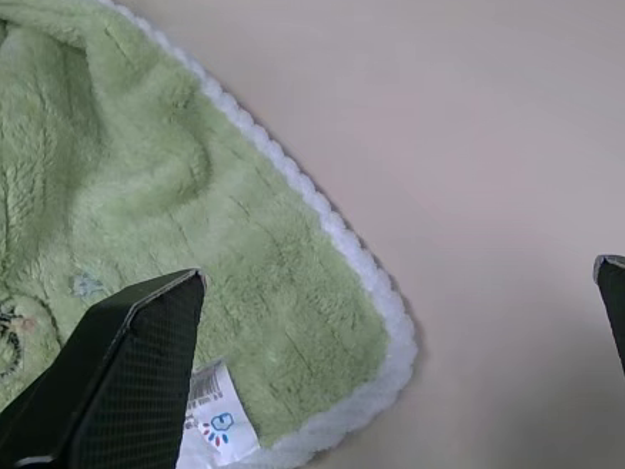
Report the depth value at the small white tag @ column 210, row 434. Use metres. 0.15
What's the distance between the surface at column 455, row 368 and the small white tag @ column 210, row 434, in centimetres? 7
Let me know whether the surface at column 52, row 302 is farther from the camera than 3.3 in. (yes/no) yes
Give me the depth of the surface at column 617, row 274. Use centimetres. 9
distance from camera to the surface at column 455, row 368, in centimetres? 16
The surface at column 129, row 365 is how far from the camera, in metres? 0.07
